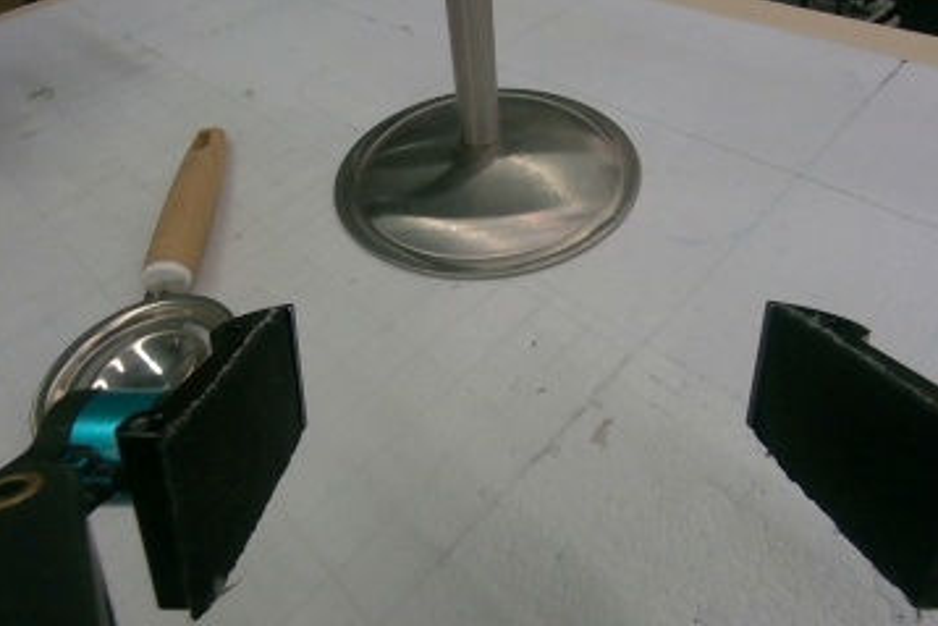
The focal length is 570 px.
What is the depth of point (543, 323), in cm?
21.1
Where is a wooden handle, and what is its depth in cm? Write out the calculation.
Pixel: (179, 239)
Edge pixels: (165, 204), (210, 218)
Apparent size = √((210 - 165)² + (218 - 204)²) = 47 px
Physical size ≈ 2.1 cm
Depth = focal length · physical size / apparent size = 570 · 2.1 / 47 = 25.5 cm
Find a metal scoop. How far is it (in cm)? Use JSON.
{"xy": [145, 347], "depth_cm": 21.4}
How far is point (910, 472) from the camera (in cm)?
6.6
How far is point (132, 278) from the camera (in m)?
0.253
